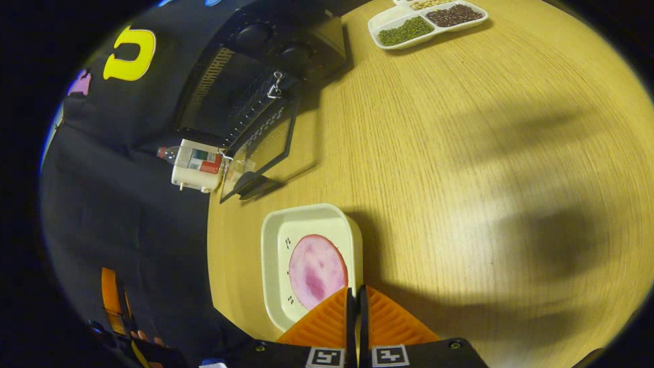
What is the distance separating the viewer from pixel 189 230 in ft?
2.76

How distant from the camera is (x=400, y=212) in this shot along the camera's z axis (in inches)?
6.08

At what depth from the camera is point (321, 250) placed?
0.17 meters

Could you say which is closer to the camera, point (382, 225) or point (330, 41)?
point (382, 225)

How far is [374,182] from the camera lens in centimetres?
18.0

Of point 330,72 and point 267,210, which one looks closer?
point 330,72

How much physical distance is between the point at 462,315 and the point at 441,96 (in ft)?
0.64

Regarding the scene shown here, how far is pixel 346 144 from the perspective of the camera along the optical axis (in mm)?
220

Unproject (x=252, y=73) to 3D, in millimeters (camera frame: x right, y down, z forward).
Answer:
(-161, -260, 367)

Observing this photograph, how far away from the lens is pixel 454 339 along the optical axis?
51 mm

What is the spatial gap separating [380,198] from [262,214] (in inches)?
8.49

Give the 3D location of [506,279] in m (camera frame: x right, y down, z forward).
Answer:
(0.108, 0.064, 0.082)

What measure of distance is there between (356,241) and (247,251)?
0.28 m

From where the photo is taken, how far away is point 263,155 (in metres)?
0.26

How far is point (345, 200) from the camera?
20.0 cm

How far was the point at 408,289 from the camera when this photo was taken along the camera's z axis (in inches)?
5.13

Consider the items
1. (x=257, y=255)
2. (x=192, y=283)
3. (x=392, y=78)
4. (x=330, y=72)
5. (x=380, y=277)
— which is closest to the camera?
(x=380, y=277)

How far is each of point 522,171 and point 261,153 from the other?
27.7 cm

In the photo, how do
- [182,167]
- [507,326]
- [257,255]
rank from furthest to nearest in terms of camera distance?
[182,167]
[257,255]
[507,326]

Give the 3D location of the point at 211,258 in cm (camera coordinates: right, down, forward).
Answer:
(-38.4, 25.7, 57.8)

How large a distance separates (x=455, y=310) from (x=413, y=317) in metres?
0.05

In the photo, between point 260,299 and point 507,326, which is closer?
point 507,326

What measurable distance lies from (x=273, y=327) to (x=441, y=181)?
32.0 cm
